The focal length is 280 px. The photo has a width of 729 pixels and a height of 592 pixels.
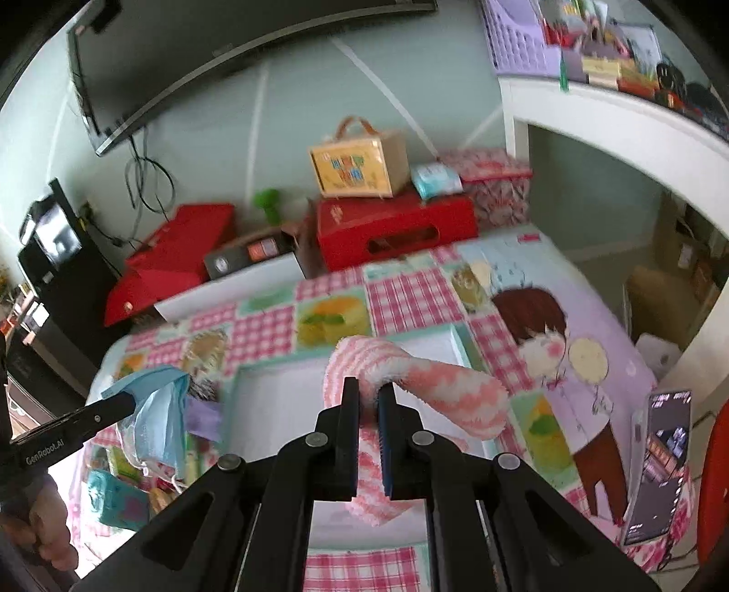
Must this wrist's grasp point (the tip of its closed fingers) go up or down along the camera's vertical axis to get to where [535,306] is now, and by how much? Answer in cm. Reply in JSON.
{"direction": "up", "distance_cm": 4.5}

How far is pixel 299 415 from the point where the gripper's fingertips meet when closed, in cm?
20.8

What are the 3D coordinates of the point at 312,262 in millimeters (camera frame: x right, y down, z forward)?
(-107, -106, 579)

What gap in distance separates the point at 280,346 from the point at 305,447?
33.8 cm

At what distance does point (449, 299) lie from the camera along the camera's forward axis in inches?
14.92

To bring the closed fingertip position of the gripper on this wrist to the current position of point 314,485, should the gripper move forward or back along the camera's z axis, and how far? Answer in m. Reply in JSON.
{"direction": "back", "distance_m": 0.064}

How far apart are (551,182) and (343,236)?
715 millimetres

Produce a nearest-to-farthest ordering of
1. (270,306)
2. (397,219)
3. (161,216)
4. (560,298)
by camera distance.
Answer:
1. (560,298)
2. (270,306)
3. (397,219)
4. (161,216)

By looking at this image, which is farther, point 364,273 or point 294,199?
point 294,199

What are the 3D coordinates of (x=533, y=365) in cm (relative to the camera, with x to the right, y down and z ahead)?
(19.4, 6.0, 27.3)

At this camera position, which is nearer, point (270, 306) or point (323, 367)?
point (323, 367)

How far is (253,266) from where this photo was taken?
1.689 feet

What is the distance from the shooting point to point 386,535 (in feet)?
0.63

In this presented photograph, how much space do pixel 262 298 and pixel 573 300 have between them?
0.51 metres

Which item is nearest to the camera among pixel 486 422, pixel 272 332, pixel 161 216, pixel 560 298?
pixel 486 422

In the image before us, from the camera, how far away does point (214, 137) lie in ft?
1.83

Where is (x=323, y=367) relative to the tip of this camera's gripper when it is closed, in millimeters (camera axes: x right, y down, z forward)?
(-51, 32, 216)

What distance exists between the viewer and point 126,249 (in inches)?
27.87

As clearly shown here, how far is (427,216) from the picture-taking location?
0.52m

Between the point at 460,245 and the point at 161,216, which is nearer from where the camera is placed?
the point at 460,245

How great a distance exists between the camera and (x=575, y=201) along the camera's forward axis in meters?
0.72

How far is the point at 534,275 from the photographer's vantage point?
359 mm

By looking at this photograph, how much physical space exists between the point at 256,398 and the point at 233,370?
0.08 m

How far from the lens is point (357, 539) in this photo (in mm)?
194

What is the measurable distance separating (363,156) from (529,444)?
56.4cm

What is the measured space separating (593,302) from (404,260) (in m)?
0.32

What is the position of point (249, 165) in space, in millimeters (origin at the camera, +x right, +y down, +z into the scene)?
(-305, -397, 632)
